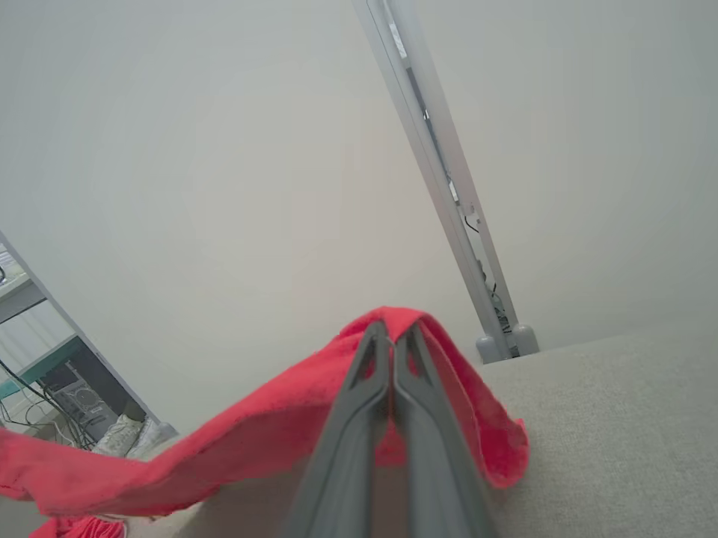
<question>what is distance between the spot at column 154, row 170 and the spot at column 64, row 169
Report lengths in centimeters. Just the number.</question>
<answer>21.6</answer>
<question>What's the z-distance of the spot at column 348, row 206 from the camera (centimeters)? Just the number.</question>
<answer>69.9</answer>
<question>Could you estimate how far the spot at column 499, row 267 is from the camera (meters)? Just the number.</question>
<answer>0.675</answer>
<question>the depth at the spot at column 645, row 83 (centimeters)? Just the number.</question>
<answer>50.4</answer>
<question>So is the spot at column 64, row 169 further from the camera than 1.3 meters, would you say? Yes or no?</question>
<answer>No.</answer>
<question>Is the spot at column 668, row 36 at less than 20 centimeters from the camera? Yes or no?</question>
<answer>No.</answer>
